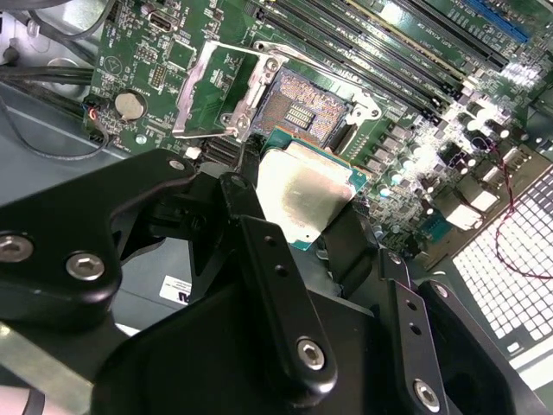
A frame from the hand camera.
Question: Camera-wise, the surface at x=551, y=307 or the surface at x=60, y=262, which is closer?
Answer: The surface at x=60, y=262

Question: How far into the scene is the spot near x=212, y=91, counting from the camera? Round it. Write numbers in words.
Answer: Twenty-four centimetres

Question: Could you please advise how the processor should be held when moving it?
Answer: By its edges, gently

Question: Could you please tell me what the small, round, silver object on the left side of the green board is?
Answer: A coin cell battery

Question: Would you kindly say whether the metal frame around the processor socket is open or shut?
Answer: Open

